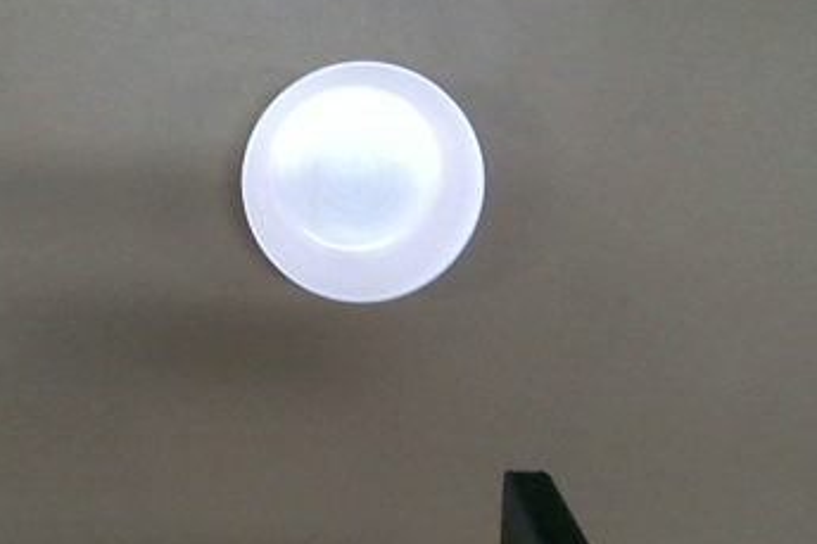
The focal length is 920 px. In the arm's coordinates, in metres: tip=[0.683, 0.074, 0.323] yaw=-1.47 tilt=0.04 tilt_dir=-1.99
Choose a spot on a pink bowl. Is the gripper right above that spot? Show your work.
Pink bowl: pixel (366, 184)
Going straight down, the gripper lands at: (250, 194)
Offset right in the image ≈ 0.062 m
Offset up in the image ≈ 0.003 m
Image right, in the arm's axes = (cos(yaw), sin(yaw)) = (cos(-1.47), sin(-1.47)) = (0.101, -0.995)
Image up, in the arm's axes = (-sin(yaw), cos(yaw)) = (0.995, 0.101)
Move = offset right * image right + offset up * image up = 0.062 * (0.101, -0.995) + 0.003 * (0.995, 0.101) = (0.009, -0.061) m
New position = tip + move = (0.683, 0.074) + (0.009, -0.061) = (0.692, 0.013) m
Distance to move = sqrt(0.009^2 + (-0.061)^2) = 0.062 m
Lined up (within 0.02 m)? 0.062 >= 0.02, so no
